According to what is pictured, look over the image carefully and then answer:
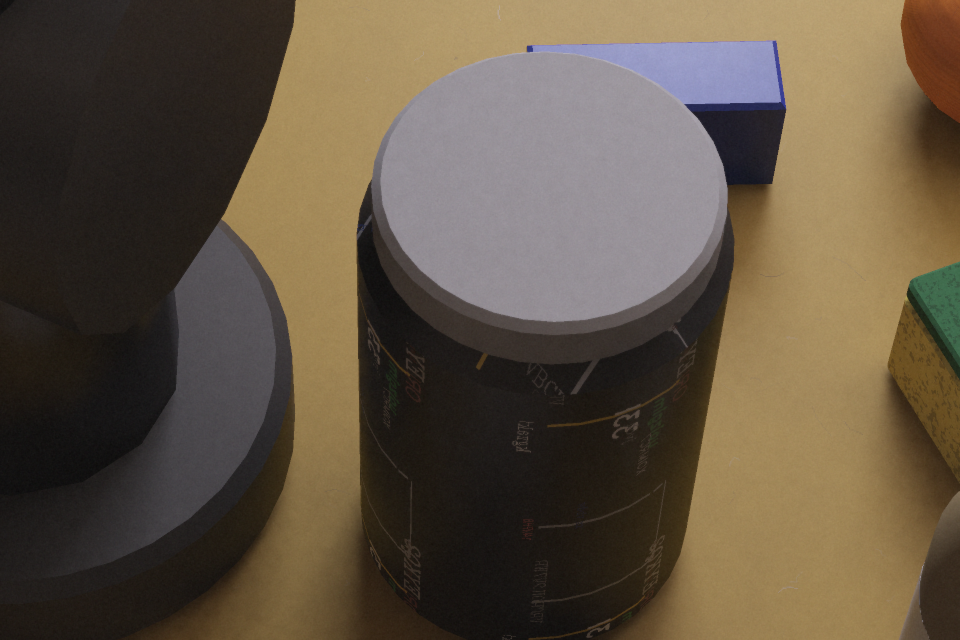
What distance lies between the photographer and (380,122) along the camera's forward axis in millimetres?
778

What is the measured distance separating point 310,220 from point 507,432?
0.180 m

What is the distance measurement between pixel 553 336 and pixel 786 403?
0.569ft

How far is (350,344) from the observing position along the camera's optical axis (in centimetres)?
73.4

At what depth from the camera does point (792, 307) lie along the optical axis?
0.745m

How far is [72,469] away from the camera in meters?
0.661

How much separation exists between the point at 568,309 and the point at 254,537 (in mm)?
156

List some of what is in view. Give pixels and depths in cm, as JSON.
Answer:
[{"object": "jar", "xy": [537, 343], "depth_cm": 57.1}]

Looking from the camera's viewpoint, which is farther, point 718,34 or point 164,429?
point 718,34

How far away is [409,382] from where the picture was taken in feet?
1.966

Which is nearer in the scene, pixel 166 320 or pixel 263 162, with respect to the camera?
pixel 166 320

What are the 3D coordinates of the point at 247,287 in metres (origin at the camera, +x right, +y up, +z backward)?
(-0.060, 0.008, -0.701)

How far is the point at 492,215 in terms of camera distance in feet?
1.912

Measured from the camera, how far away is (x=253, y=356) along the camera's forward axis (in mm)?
689

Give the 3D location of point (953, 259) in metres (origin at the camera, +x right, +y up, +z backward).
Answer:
(0.132, 0.017, -0.756)

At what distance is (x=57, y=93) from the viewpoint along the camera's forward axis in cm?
51.7

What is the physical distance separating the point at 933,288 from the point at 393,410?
163mm

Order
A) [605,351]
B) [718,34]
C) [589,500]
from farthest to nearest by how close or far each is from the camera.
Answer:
[718,34]
[589,500]
[605,351]
